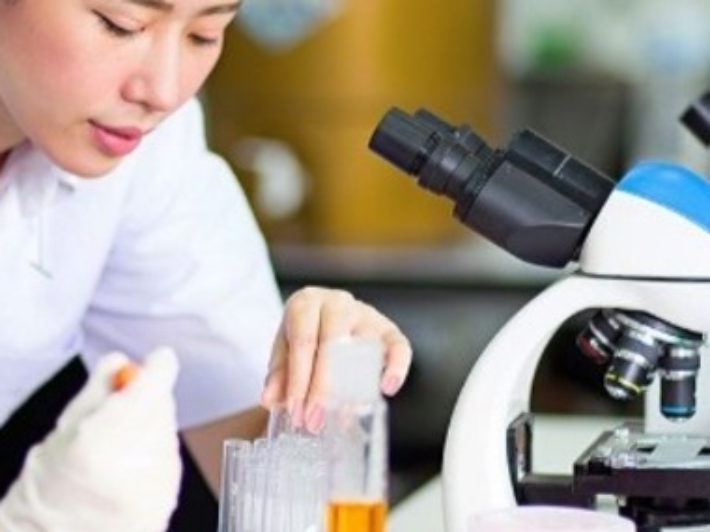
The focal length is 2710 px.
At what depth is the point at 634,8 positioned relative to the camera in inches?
210

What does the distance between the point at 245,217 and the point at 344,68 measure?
77.3 inches

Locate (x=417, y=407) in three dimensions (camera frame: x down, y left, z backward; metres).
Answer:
(0.20, -0.09, -3.84)

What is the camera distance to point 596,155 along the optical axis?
5168mm

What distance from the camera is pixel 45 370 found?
2121mm

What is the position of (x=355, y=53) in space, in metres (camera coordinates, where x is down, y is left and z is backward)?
(-0.32, 0.00, -4.10)

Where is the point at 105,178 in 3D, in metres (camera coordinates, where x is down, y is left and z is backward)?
(-0.07, 0.19, -2.02)

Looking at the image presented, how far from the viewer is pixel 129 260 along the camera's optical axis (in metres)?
2.09

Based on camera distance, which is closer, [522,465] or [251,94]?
[522,465]

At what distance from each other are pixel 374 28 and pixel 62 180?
2.12 meters

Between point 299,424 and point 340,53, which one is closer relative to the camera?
point 299,424

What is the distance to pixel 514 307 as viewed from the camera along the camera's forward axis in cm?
374

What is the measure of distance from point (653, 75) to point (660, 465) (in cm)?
336

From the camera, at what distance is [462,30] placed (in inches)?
166

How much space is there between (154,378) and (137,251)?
80 cm

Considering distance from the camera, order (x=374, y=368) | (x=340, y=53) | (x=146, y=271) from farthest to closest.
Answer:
(x=340, y=53)
(x=146, y=271)
(x=374, y=368)

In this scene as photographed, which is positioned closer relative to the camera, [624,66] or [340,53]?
[340,53]

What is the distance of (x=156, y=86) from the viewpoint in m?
1.76

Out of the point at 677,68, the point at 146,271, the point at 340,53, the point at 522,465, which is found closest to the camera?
the point at 522,465

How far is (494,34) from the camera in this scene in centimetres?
426

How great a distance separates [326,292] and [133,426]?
518mm

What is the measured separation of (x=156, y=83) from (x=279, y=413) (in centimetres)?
23

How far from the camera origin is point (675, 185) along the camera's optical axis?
1.58 m
